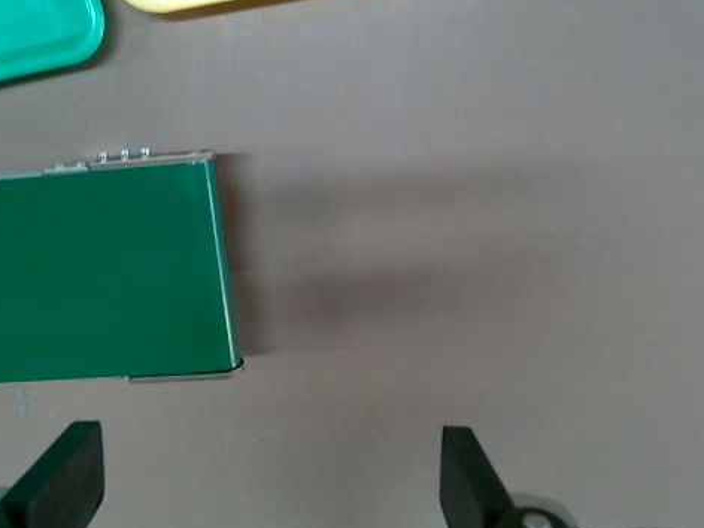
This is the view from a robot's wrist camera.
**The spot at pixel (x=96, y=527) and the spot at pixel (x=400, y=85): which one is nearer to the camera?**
Checking the spot at pixel (x=96, y=527) against the spot at pixel (x=400, y=85), the one with less depth is the spot at pixel (x=400, y=85).

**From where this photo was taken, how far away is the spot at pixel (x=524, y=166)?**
Seen from the camera, the spot at pixel (x=524, y=166) lies at a depth of 17.0 inches.

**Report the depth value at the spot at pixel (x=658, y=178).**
Relative to the camera, the spot at pixel (x=658, y=178) sits at a depth of 17.1 inches.

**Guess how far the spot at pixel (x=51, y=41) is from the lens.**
The spot at pixel (x=51, y=41) sits 15.7 inches from the camera.

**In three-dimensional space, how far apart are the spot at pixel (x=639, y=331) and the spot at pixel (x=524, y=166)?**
The spot at pixel (x=639, y=331) and the spot at pixel (x=524, y=166) are 6.6 inches apart.

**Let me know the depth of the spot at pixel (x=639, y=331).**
From the viewpoint of this photo, the spot at pixel (x=639, y=331) is 18.7 inches away.

